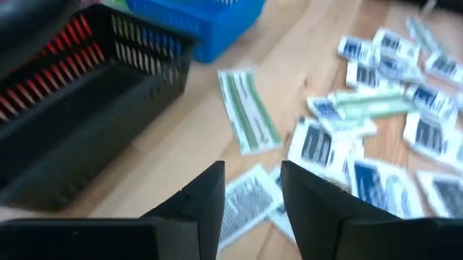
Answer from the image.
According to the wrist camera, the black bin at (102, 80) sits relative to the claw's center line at 28 mm up.
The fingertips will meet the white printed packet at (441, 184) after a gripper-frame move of 146 mm right, 41 mm down and 54 mm forward.
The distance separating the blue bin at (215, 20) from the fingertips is 140 mm.
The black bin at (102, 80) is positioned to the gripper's left.
